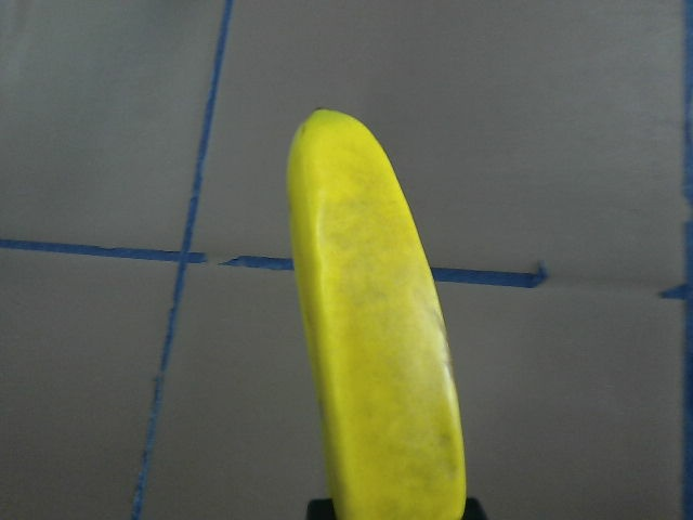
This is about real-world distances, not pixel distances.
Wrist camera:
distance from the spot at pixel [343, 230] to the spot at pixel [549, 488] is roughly 27 cm
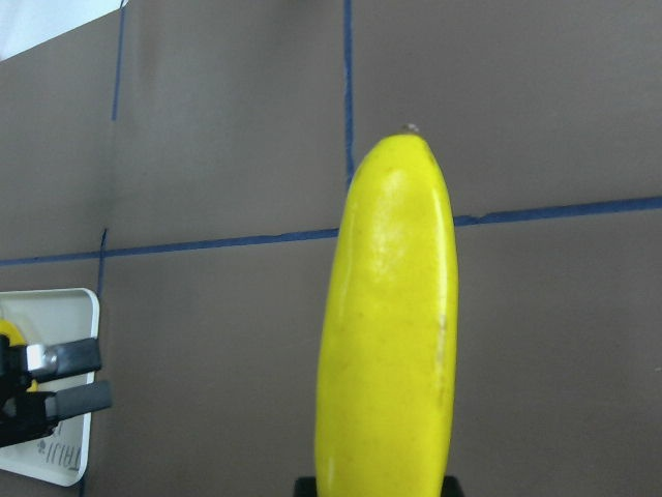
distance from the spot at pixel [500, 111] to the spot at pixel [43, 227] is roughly 71 cm
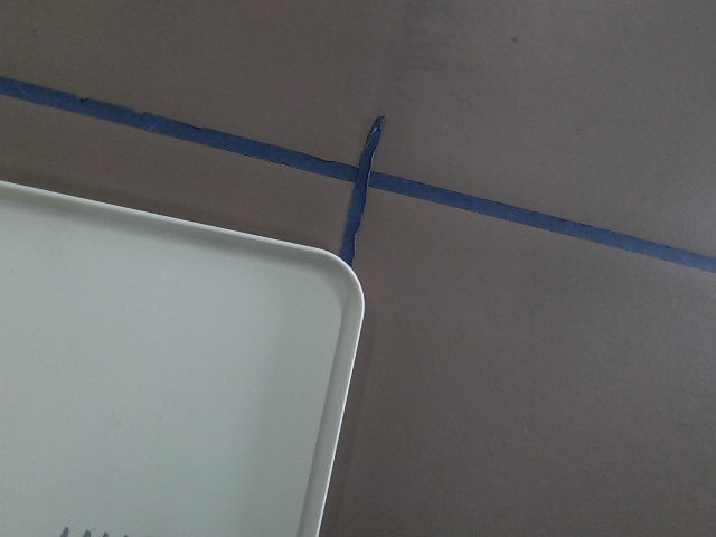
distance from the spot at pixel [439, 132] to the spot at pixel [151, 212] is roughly 18 cm
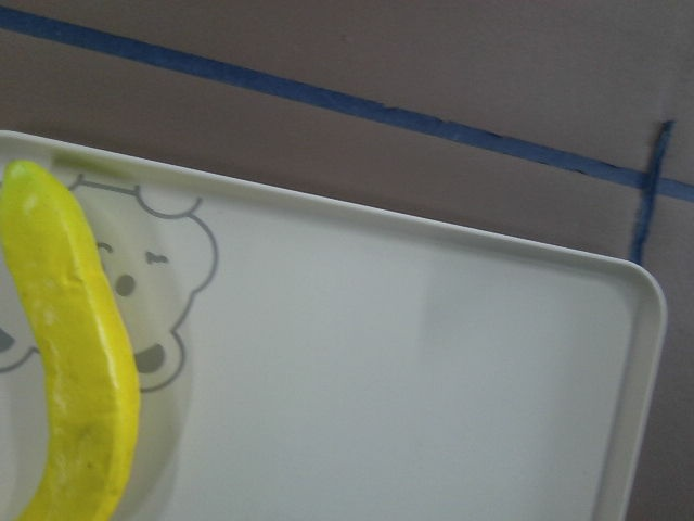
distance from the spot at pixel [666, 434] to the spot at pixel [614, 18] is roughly 25 cm
